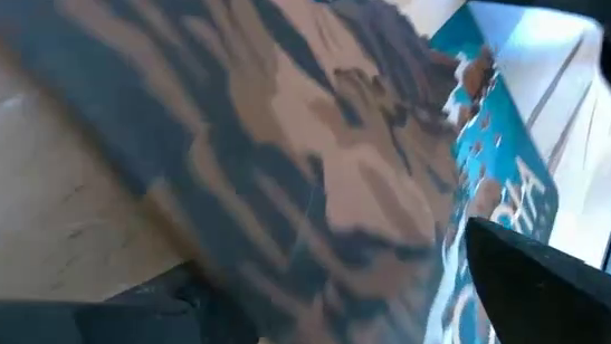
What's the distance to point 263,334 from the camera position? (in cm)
It's roughly 8.5 centimeters from the lens.
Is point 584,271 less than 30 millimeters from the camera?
No
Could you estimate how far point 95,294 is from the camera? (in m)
0.065 meters, roughly.
